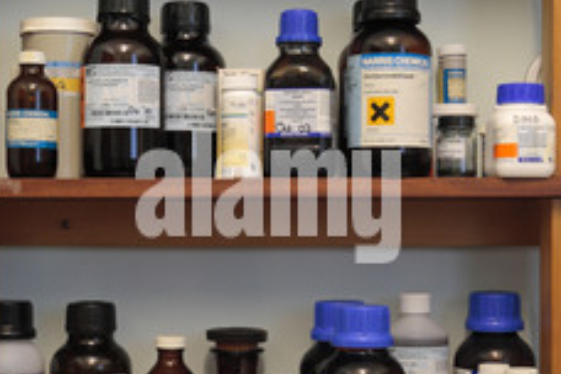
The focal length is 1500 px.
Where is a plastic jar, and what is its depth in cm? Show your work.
Location: (62, 77)
Endpoints: (55, 18), (75, 175)
Span in the image = √((75 − 55)² + (175 − 18)²) = 158 px
True span ≈ 18.7 cm
Depth = focal length × true span / span in the image = 1500 × 18.7 / 158 = 177.5 cm
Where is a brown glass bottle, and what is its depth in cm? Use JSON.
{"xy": [389, 84], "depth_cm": 169.7}
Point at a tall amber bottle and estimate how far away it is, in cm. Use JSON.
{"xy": [121, 87], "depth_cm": 170.1}
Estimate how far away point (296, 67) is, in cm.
172.1
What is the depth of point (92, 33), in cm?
178.8
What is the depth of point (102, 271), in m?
1.923
